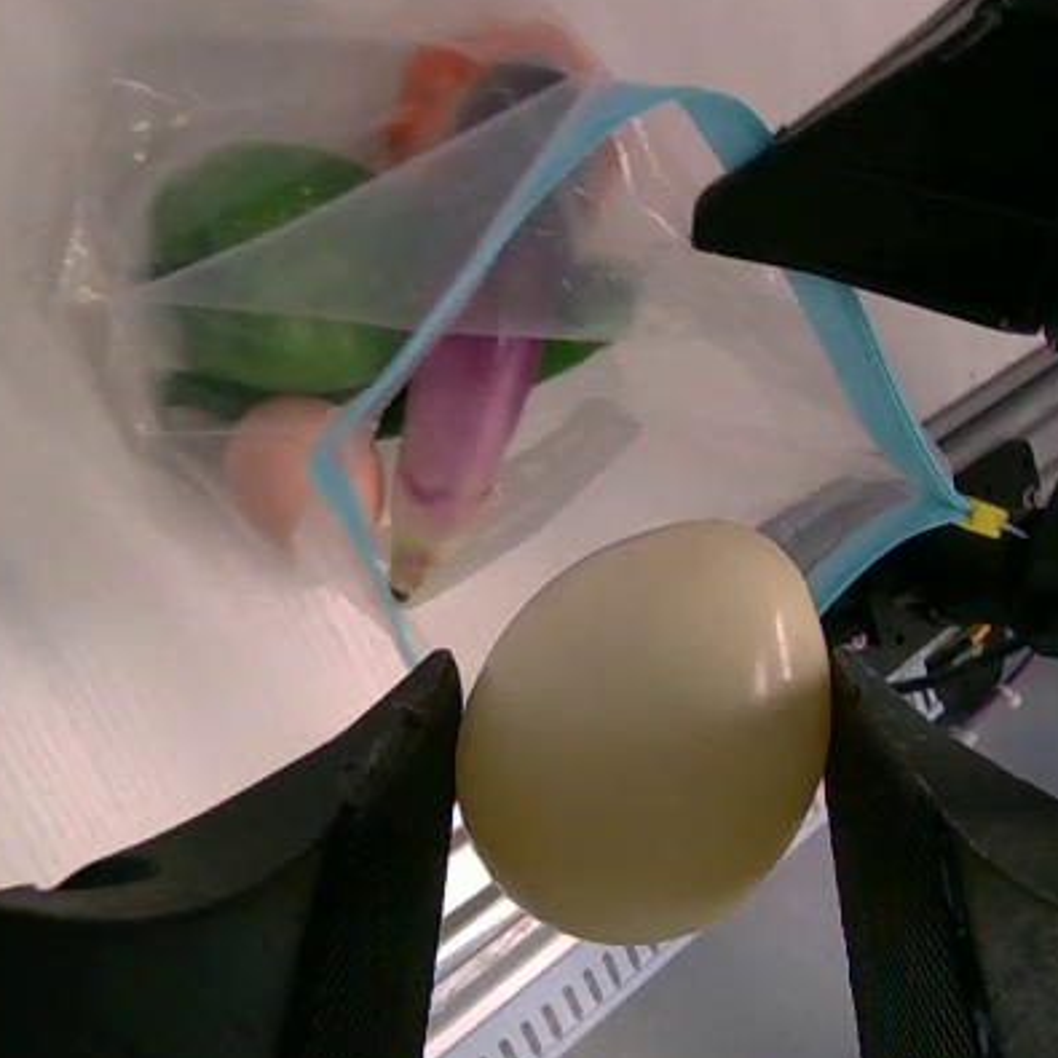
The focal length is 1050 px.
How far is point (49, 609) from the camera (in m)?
0.328
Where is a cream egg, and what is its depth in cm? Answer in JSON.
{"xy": [649, 727], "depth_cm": 12.9}
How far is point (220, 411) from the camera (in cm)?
35.6
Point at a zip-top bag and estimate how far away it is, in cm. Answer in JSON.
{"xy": [703, 352], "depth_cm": 48.5}
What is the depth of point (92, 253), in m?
0.331
